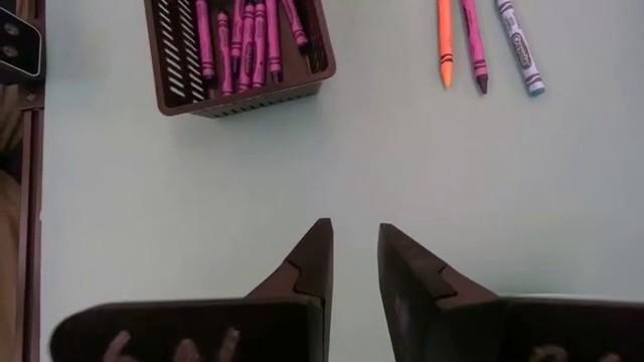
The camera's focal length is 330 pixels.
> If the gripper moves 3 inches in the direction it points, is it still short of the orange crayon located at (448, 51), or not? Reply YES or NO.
YES
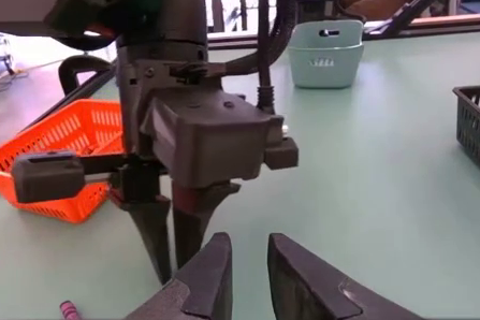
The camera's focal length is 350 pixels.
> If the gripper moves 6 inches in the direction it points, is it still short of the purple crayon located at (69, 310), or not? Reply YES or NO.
NO
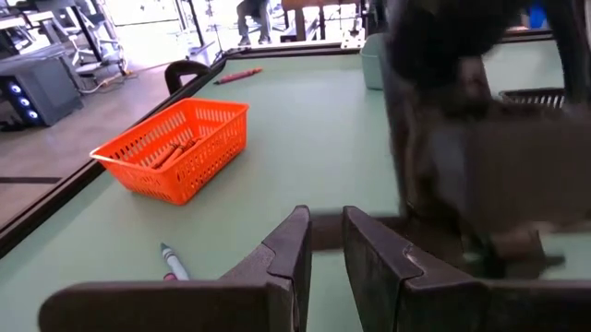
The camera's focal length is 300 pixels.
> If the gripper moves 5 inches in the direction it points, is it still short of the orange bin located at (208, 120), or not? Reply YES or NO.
YES
